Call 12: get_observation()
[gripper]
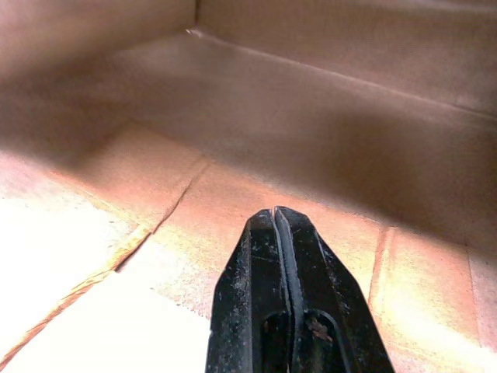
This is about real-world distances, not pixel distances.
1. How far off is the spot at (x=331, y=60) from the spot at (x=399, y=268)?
Approximately 8 inches
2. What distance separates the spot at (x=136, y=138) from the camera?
Approximately 7 inches
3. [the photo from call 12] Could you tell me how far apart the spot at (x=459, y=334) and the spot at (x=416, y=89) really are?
Approximately 8 inches
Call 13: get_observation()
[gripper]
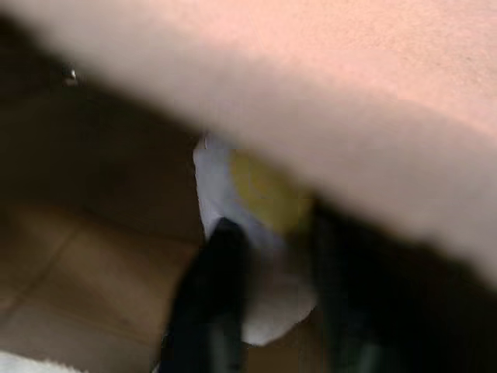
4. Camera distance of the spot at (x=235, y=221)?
Approximately 3 inches
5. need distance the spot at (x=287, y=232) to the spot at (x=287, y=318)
Approximately 1 inch
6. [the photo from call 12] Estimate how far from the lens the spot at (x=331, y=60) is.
Approximately 10 inches
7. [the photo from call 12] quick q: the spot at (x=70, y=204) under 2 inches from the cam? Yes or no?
No
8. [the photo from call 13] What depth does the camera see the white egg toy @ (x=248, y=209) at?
Approximately 3 inches
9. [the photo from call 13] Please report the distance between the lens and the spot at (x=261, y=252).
Approximately 3 inches
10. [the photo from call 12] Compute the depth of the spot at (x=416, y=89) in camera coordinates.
Approximately 10 inches
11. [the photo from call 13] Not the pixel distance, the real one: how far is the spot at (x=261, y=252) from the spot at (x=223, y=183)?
Approximately 1 inch
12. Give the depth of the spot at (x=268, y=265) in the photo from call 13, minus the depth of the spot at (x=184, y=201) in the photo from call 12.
-2 inches
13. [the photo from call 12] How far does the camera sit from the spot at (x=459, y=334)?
Approximately 4 inches
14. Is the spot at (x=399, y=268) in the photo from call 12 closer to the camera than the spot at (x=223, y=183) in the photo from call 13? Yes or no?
No
